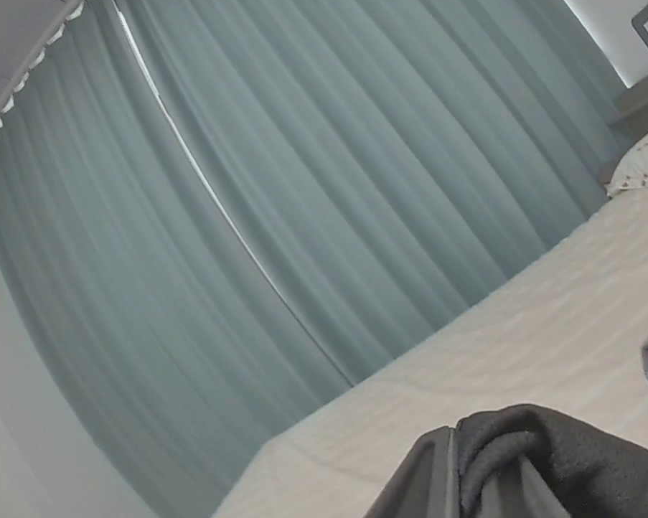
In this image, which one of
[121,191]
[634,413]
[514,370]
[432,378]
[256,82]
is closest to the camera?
[634,413]

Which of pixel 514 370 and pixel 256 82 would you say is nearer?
pixel 514 370

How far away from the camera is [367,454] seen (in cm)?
69.3

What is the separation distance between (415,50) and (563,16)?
65.7 cm

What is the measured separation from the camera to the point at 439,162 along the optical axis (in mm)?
1356

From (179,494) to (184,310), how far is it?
44.38 inches

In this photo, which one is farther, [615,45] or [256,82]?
[256,82]

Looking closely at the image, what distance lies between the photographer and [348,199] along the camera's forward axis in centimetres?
147.7

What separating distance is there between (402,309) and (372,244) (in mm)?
287

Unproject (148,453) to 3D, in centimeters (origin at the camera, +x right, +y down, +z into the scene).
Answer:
(-103.2, 105.5, 199.2)

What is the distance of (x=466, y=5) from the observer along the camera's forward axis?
1.26m

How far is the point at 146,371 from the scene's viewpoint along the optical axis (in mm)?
1890

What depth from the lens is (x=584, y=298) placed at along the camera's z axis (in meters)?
0.56

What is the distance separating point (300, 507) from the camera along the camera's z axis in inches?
26.74

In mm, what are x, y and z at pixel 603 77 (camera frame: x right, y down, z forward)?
(1102, -768, 1122)

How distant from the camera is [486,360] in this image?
675 mm

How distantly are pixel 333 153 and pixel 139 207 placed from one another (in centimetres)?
98.0

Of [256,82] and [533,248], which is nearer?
[533,248]

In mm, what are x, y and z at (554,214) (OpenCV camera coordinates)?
(881, -170, 1244)

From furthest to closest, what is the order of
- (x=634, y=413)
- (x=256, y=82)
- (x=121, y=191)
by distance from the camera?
1. (x=121, y=191)
2. (x=256, y=82)
3. (x=634, y=413)

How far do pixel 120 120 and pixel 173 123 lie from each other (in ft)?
1.12

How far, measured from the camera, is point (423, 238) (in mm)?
1408

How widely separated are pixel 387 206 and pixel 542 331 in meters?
0.92
